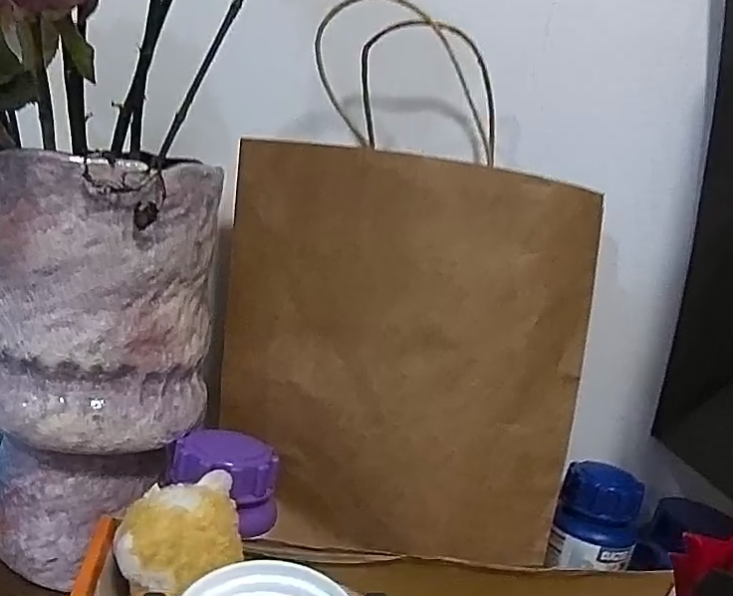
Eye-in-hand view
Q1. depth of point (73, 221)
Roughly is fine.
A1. about 0.32 metres

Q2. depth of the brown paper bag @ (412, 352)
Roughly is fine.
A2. about 0.39 metres

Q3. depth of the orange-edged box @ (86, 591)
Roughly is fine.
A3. about 0.26 metres

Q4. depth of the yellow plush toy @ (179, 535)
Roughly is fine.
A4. about 0.29 metres

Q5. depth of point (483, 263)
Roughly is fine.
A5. about 0.38 metres

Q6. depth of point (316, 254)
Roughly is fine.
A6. about 0.39 metres

